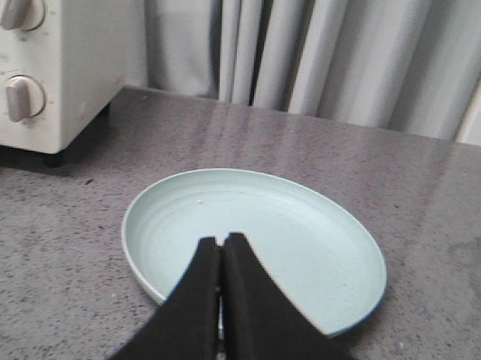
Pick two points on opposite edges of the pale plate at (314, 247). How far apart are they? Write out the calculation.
Real size ≈ 19.5 cm
Edges: (123, 221), (385, 271)
Apparent size = sqrt((385 - 123)^2 + (271 - 221)^2) = 267 px
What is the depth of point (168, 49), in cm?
70.0
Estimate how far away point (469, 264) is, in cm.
39.5
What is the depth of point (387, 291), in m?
0.344
